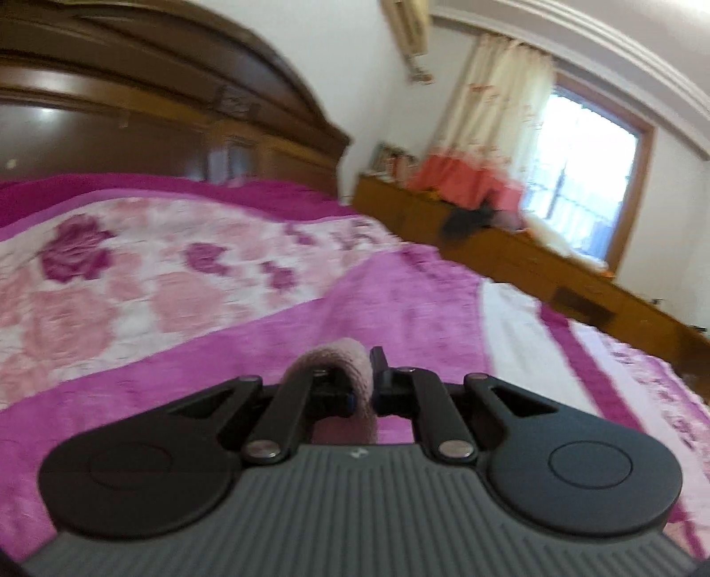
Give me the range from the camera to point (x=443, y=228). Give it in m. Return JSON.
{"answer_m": 2.32}
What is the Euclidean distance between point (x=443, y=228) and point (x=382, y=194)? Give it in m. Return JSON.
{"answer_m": 0.53}
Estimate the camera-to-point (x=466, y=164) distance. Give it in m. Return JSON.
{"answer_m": 2.36}
